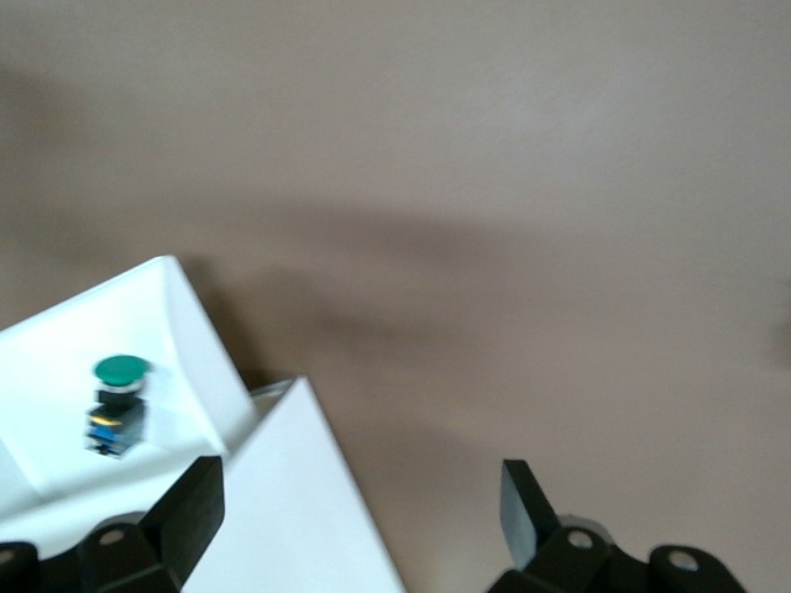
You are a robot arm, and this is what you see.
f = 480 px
1. How far does the hand need to go straight ahead to be even with the green button seen at [116, 371]?
roughly 22.0 cm
2. To center the gripper on the green button seen at [116, 371], go left or right?
left
